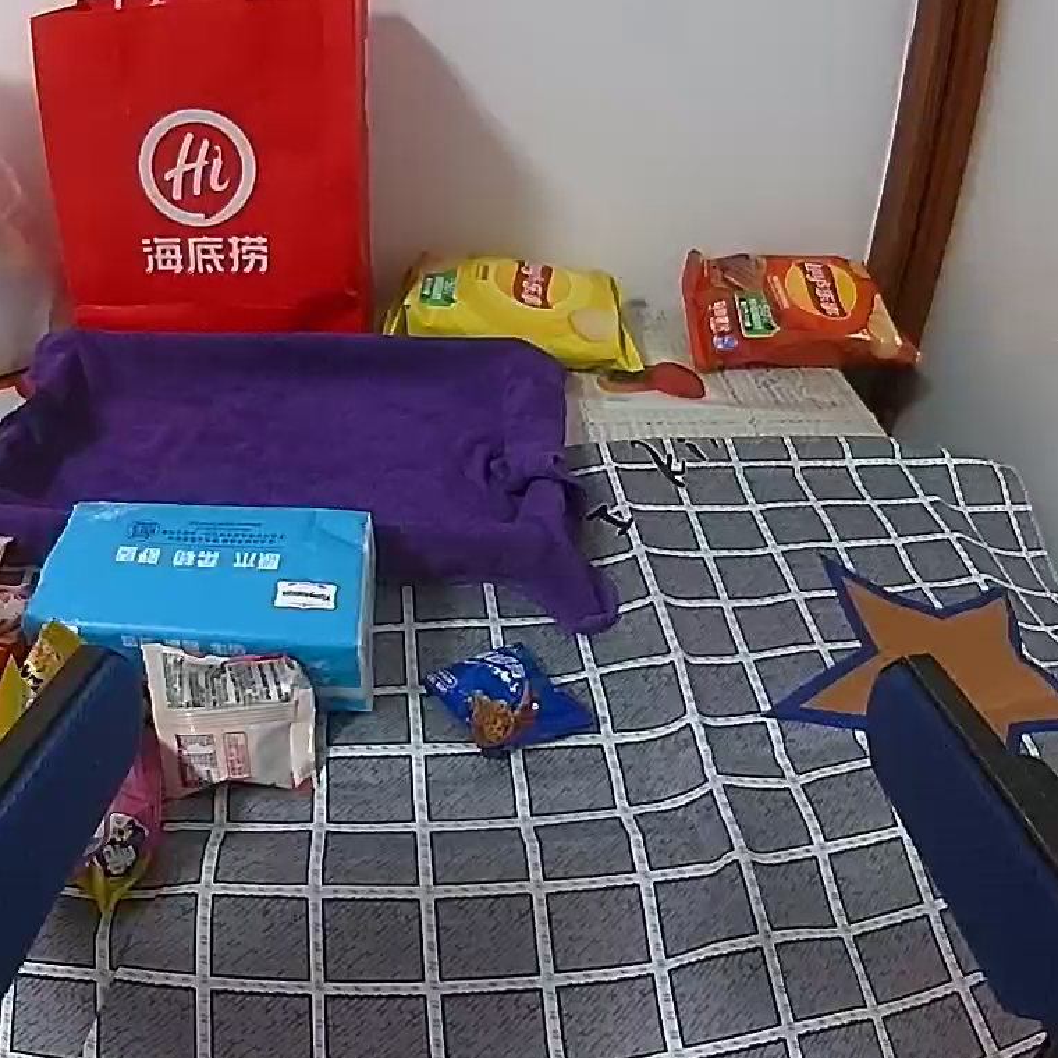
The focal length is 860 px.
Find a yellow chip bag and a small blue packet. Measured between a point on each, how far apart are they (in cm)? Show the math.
Yellow chip bag: pixel (485, 297), depth ≈ 63.8 cm
Small blue packet: pixel (500, 692), depth ≈ 36.8 cm
Gap in the image plane ≈ 21.0 cm
Depth gap = 63.8 − 36.8 = 27.0 cm
Distance = √(gap in the image plane² + depth gap²) = √(21.0² + 27.0²) = 34.2 cm
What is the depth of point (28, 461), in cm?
46.8
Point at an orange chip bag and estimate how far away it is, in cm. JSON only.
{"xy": [755, 309], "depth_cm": 66.5}
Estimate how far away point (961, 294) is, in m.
0.666
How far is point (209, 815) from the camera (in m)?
0.318
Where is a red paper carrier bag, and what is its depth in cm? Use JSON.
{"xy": [198, 114], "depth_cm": 52.0}
